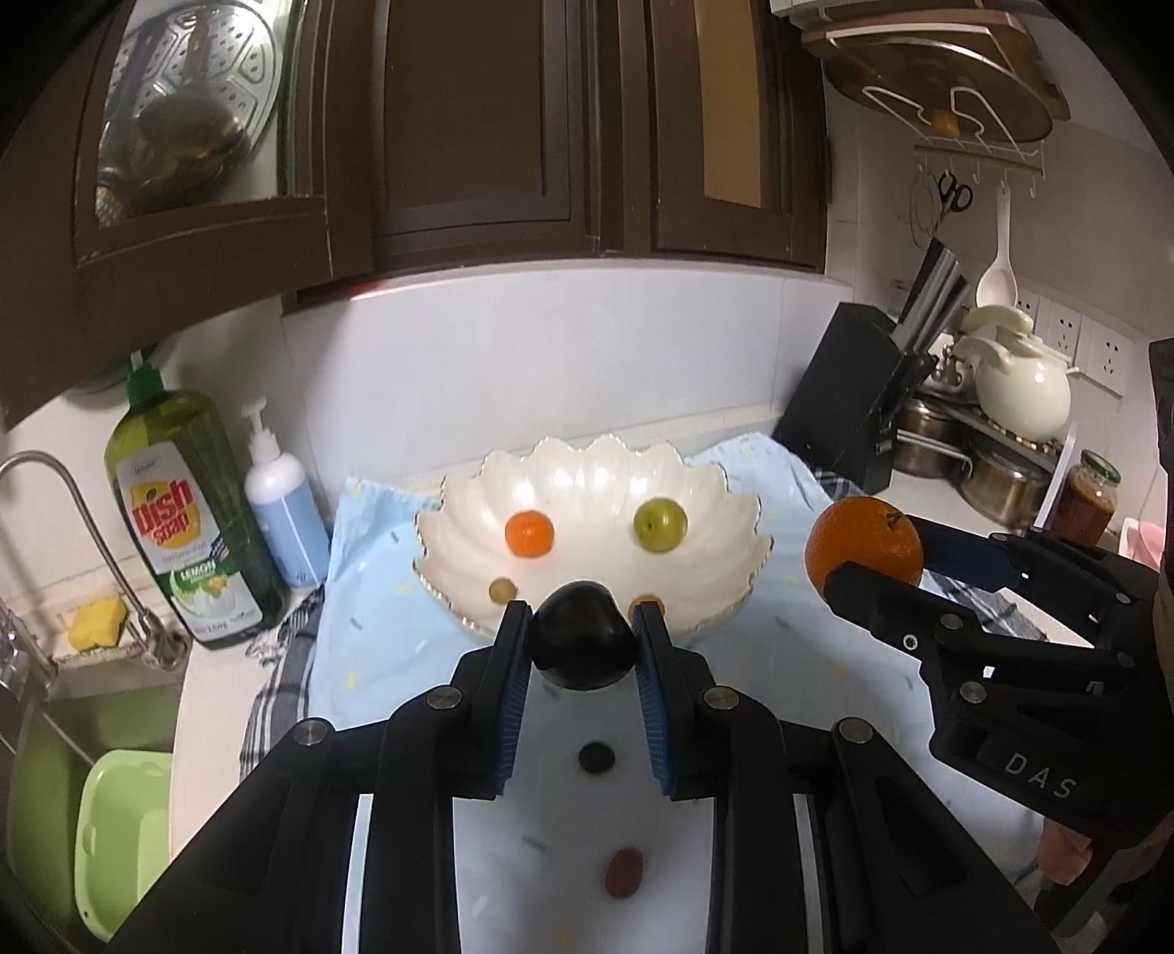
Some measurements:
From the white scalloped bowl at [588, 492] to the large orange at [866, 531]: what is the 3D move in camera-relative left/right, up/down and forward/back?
8.6cm right, then 1.8cm down, then 33.7cm back
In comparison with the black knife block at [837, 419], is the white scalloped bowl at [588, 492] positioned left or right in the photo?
left
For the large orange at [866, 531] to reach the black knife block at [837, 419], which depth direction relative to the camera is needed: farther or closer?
farther
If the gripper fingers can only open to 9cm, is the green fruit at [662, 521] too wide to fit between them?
no
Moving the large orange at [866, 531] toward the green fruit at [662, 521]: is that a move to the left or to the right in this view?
left
